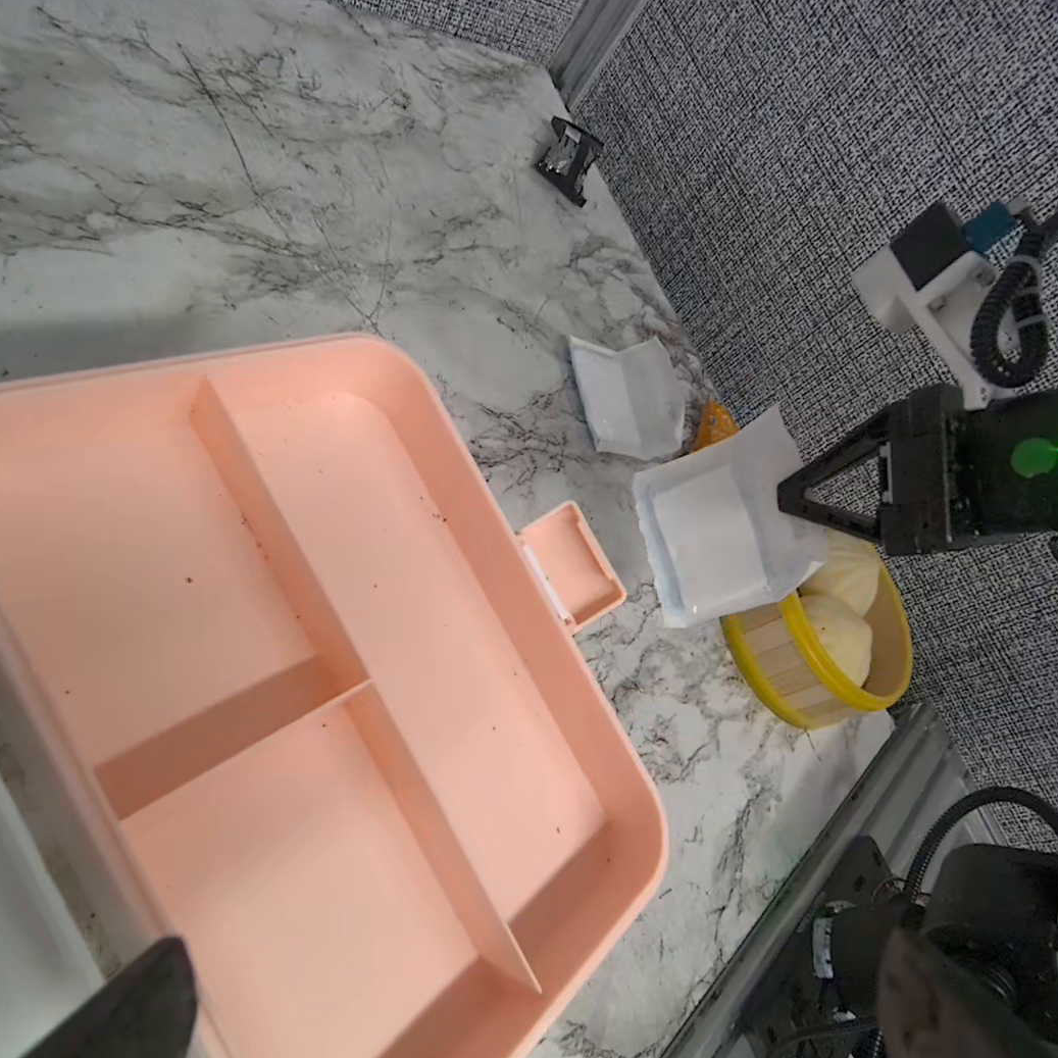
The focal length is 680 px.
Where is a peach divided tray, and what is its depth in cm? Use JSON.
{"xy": [341, 779], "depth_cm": 20.6}
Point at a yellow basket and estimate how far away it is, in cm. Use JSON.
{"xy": [783, 660], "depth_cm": 49.6}
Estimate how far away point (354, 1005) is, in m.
0.19
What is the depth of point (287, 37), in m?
0.48
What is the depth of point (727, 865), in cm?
44.0
